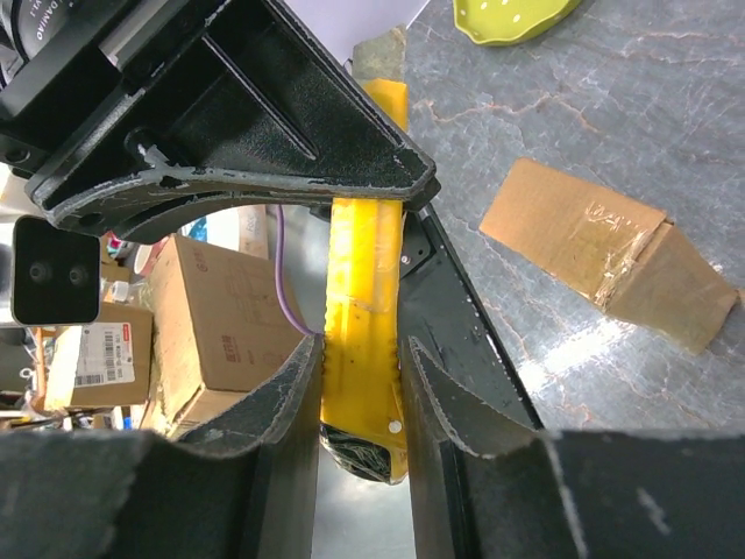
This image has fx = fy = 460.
Report the longest visible dimension of the knife.
Options: 4 cm | 17 cm | 2 cm | 8 cm
=> 8 cm
the knife how wide
=> 2 cm.
What width must the gripper clear to close on the box?
Options: 8 cm | 5 cm
=> 5 cm
Which would the camera see as farther away: the box or the plate?
Options: the box | the plate
=> the plate
Depth of the knife from the viewer?
Options: 23 cm | 14 cm | 8 cm
=> 14 cm
